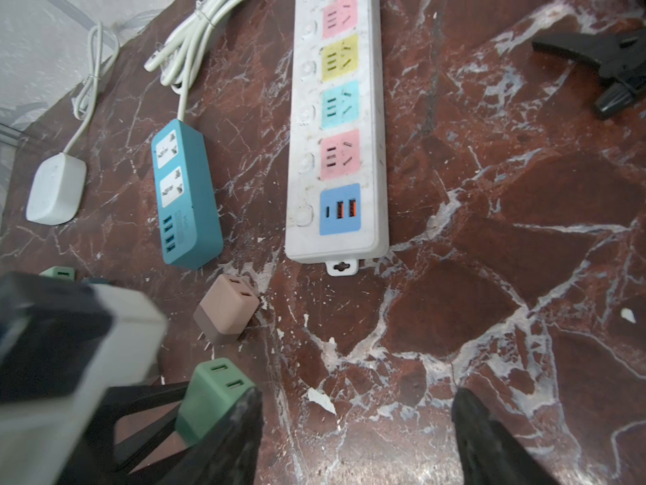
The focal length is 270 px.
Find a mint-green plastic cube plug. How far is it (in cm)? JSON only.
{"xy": [211, 394], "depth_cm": 17.2}
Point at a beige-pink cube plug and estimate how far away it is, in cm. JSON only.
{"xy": [226, 310], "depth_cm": 23.5}
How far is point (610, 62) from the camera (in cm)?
16.2
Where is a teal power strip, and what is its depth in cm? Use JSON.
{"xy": [187, 197], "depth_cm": 27.9}
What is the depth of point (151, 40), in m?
0.44
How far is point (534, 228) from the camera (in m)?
0.18
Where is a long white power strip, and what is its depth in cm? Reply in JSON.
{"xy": [337, 126], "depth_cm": 21.9}
